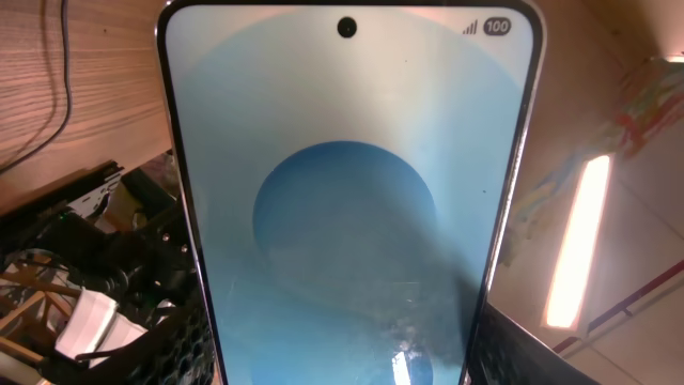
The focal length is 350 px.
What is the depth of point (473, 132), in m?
0.071
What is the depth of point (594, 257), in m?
1.863
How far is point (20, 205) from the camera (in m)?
0.426
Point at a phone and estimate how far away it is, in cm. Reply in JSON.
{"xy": [347, 103], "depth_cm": 6.9}
